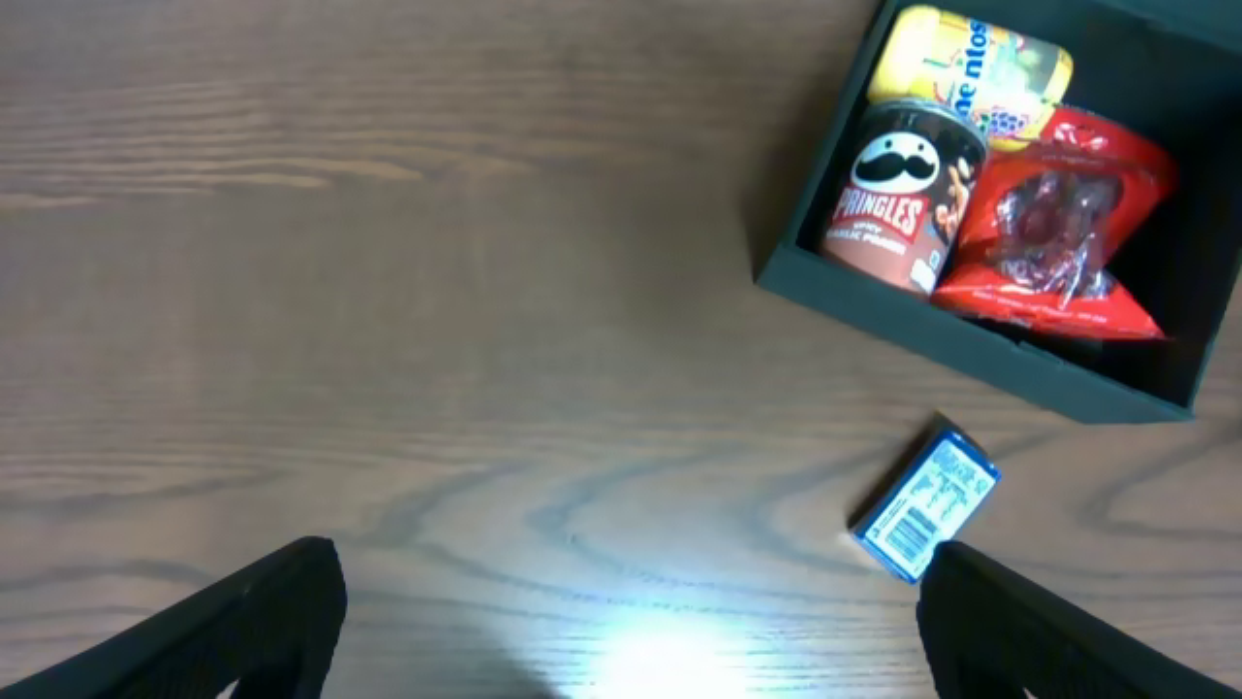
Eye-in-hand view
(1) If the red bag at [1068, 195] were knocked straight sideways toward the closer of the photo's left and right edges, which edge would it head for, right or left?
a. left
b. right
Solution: b. right
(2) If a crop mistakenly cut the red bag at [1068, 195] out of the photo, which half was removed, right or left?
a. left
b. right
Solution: b. right
